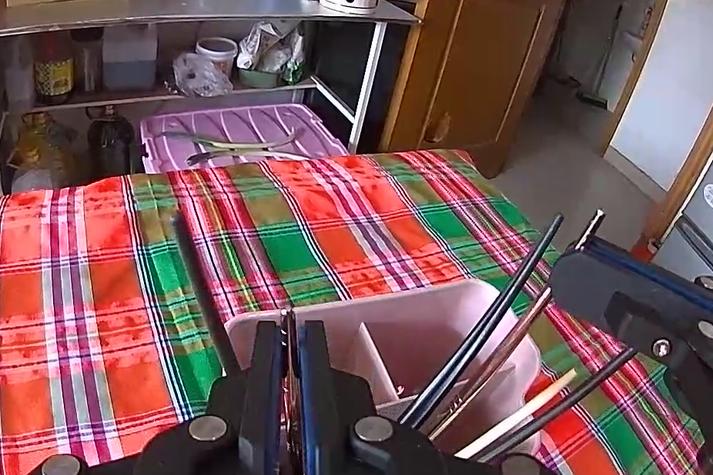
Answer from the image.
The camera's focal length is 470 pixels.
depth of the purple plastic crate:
123.7 centimeters
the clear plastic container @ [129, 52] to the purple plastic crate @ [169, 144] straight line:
29.5 centimeters
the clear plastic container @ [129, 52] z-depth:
122.5 centimeters
